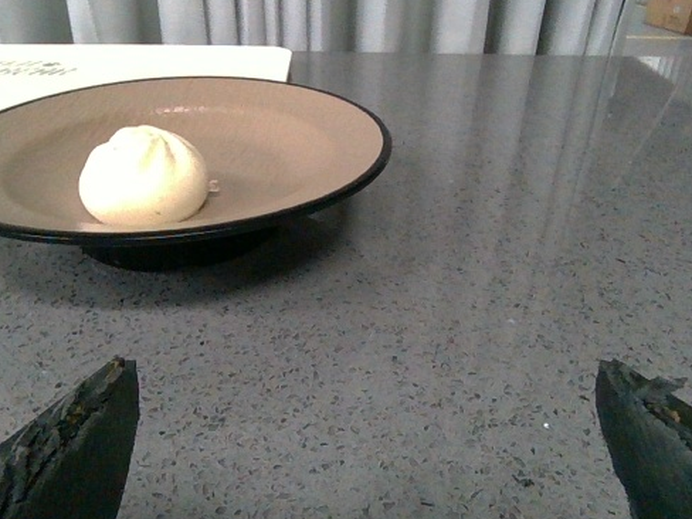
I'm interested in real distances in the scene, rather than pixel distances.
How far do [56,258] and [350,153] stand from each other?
15.4cm

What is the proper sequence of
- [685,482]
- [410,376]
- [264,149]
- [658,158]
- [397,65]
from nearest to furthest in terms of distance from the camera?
[685,482] → [410,376] → [264,149] → [658,158] → [397,65]

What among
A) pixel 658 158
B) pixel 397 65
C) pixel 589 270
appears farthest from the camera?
pixel 397 65

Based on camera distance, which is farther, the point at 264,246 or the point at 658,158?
the point at 658,158

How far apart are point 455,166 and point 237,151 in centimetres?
14.8

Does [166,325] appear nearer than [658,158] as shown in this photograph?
Yes

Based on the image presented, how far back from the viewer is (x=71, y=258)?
0.267m

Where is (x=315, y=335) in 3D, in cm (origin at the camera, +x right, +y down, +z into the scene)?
(-1.2, 3.0, 22.5)

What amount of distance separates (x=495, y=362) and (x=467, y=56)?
0.560 meters

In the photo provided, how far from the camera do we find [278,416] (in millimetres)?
187

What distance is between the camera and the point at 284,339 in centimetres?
22.1

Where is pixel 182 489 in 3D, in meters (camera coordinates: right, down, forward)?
(-0.048, 0.067, 0.162)

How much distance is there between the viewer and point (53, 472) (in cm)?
7.1

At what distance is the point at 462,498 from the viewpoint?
6.51 inches

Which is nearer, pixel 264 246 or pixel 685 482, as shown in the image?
pixel 685 482

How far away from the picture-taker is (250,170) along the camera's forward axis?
31.2cm

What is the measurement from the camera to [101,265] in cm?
26.2

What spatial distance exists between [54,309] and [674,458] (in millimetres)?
226

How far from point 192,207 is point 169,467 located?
0.382ft

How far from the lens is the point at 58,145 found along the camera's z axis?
30.5 cm

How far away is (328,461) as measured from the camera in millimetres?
173

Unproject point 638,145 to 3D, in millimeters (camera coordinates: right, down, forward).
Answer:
(217, -85, 431)

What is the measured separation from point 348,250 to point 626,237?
5.83 inches
